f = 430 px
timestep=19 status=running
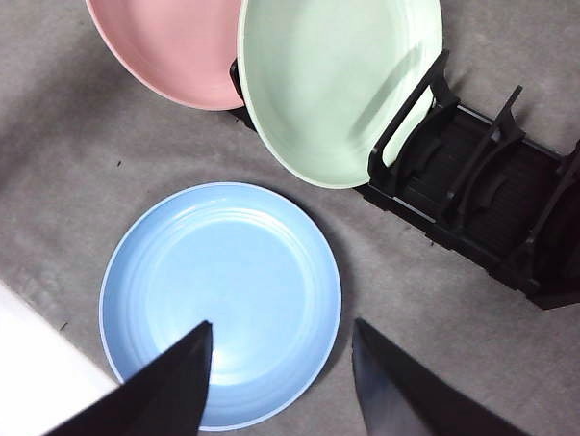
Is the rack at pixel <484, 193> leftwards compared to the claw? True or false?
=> false
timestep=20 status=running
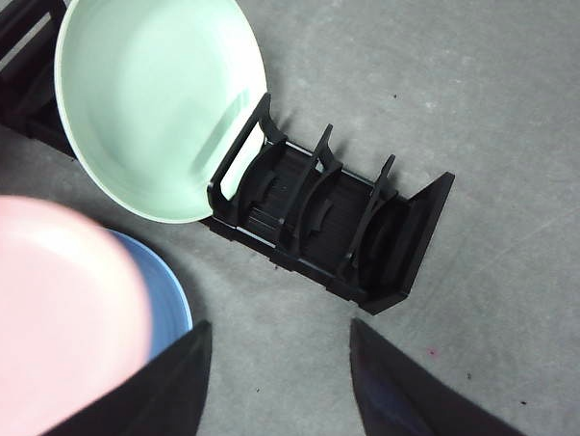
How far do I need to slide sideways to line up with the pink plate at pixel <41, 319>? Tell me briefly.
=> Approximately 160 millimetres left.
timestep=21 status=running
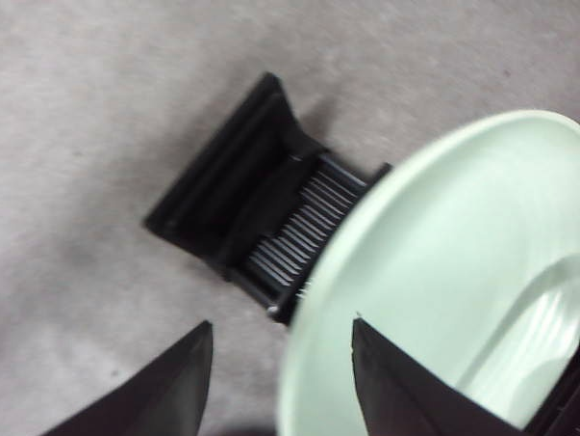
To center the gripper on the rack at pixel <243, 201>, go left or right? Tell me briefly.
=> left
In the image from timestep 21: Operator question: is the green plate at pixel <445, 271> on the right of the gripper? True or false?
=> true
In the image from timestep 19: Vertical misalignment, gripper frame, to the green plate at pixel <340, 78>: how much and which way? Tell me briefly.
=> That's 59 millimetres up, gripper frame.
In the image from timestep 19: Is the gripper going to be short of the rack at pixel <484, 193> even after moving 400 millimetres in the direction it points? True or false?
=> false
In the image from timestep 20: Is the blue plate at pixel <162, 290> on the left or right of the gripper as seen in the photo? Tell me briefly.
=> Left.
